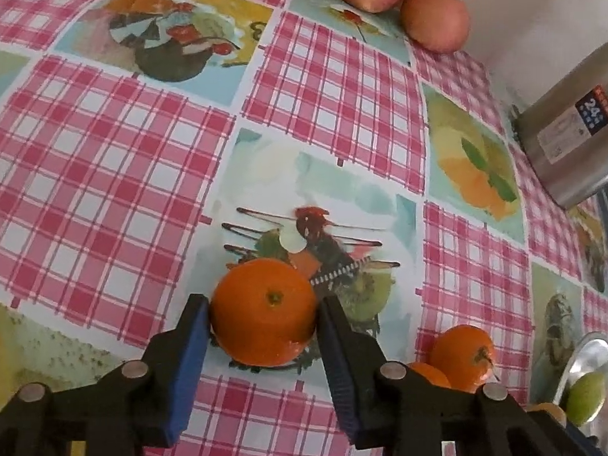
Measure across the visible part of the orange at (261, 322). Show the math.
Actual size ≈ 4.0 cm
Opposite edges: (258, 366), (267, 258)
Apparent size = sqrt((267 - 258)^2 + (366 - 258)^2) = 108 px
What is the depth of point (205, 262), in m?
0.147
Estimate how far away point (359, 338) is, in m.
0.094
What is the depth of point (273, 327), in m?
0.113
